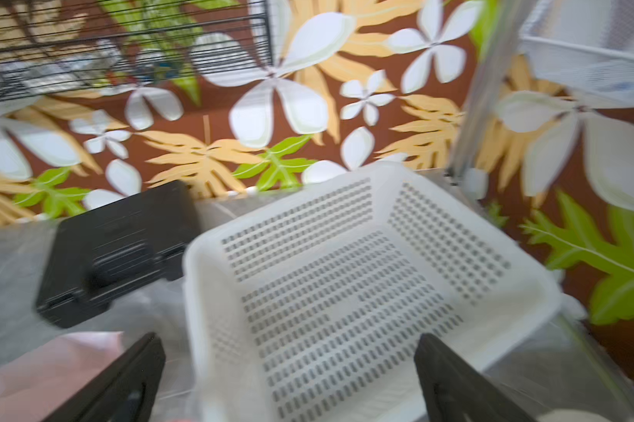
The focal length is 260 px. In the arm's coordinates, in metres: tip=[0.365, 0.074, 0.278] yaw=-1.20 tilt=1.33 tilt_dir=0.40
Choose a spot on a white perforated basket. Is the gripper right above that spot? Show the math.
White perforated basket: at (359, 289)
Going straight down, the gripper lands: below the image
Gap right in the image ≈ 0.069 m
Gap up in the image ≈ 0.170 m
Image right, in the arm's axes = (cos(yaw), sin(yaw)) = (cos(-1.20), sin(-1.20)) = (0.362, -0.932)
Image up, in the arm's axes = (-sin(yaw), cos(yaw)) = (0.932, 0.362)
Move = gap right · image right + gap up · image up = 0.069 · (0.362, -0.932) + 0.170 · (0.932, 0.362) = (0.183, -0.003) m
New position = tip + move = (0.365, 0.074) + (0.183, -0.003) = (0.548, 0.071) m
Distance to move = √(0.183² + (-0.003)²) = 0.183 m
Lined up (within 0.02 m)? 0.183 ≥ 0.02, so no
